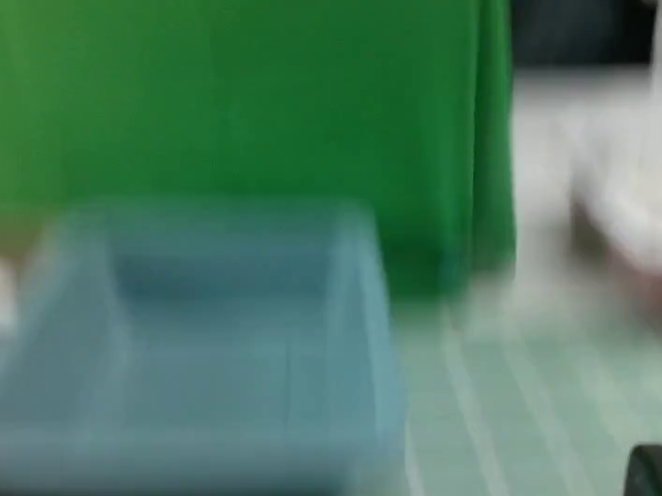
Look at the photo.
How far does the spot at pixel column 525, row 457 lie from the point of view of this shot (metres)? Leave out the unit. 0.369
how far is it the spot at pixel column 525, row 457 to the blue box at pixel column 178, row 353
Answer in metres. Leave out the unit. 0.174
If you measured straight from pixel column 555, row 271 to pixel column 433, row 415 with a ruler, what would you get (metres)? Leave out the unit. 0.117
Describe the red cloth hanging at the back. The hanging cloth is green, not red.
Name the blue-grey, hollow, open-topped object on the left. A bin or tray.
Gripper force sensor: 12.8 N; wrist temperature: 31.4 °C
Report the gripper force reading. 12.8 N
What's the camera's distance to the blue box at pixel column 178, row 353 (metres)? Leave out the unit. 0.421
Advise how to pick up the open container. Grip it firmly by its rim and keep it level while lifting.
